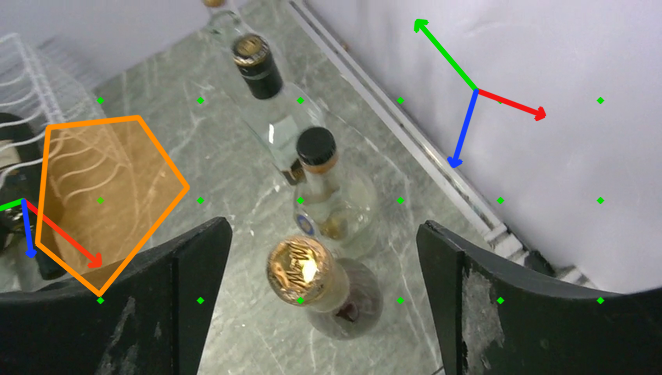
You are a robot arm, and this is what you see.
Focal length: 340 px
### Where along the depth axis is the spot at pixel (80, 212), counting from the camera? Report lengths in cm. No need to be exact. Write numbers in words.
Fifty-three centimetres.

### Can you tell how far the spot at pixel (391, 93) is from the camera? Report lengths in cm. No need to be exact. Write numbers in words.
Fifty-eight centimetres.

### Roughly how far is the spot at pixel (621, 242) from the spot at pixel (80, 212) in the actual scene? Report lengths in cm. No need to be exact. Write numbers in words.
Seventy-two centimetres.

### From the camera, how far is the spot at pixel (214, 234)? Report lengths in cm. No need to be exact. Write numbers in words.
Thirteen centimetres.

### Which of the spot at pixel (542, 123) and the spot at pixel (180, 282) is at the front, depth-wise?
The spot at pixel (180, 282).

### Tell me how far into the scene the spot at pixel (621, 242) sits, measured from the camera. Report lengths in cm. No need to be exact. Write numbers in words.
Thirty-three centimetres.

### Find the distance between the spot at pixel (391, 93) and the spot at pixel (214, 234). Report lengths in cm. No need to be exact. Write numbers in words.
Fifty-one centimetres.

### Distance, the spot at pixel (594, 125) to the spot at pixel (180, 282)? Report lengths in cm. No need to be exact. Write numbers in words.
Thirty-three centimetres.

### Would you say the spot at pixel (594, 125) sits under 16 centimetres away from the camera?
No.

